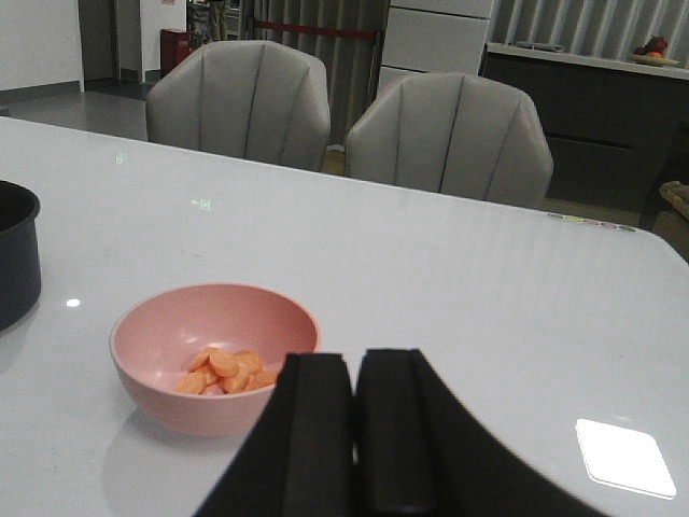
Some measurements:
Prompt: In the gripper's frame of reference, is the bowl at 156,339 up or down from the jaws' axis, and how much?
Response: Down: 12.6cm.

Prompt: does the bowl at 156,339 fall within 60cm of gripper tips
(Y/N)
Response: Y.

